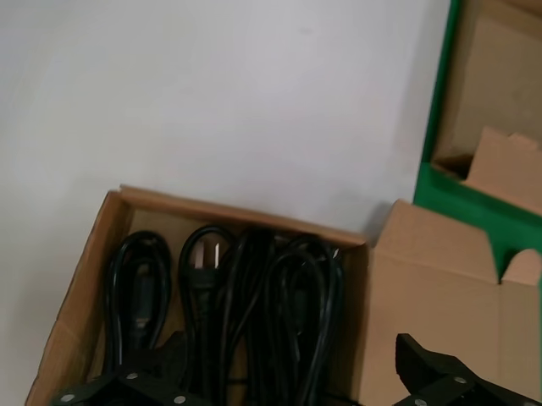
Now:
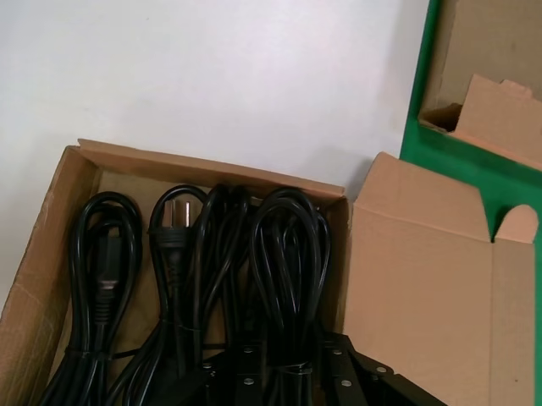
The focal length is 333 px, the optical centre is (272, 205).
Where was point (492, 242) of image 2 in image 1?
[499, 284]
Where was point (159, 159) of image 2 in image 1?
[196, 206]
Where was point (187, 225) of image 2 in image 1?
[216, 266]
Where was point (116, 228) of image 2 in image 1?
[147, 264]
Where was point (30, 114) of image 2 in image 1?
[69, 153]
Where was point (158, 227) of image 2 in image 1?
[189, 266]
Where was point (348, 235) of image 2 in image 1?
[368, 280]
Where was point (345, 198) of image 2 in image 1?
[365, 244]
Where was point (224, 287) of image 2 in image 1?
[249, 325]
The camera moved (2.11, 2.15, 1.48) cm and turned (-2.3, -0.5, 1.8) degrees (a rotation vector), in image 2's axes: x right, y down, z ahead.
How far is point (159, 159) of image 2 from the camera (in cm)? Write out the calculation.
Same point in image 1: (196, 206)
Lens distortion: small
Corrected for the turn = (196, 206) rotated by (2.3, 0.5, -1.8) degrees = (199, 195)
Shift in x = 199 − 159 = 40 px
Pixels from centre = 199 − 272 = -73 px
Depth = (focal length × move right − pixels from centre × move ahead) ÷ shift = (333 × 2.11 − (-73) × 1.48) ÷ 40 = (702.63 − (-108.04)) ÷ 40 = 810.67 ÷ 40 = 20.3 cm
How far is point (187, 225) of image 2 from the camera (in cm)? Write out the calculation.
Same point in image 1: (216, 266)
Lens distortion: small
Corrected for the turn = (216, 266) rotated by (2.3, 0.5, -1.8) degrees = (221, 254)
Shift in x = 221 − 187 = 34 px
Pixels from centre = 221 − 272 = -51 px
Depth = (focal length × move right − pixels from centre × move ahead) ÷ shift = (333 × 2.11 − (-51) × 1.48) ÷ 34 = (702.63 − (-75.48)) ÷ 34 = 778.11 ÷ 34 = 22.9 cm
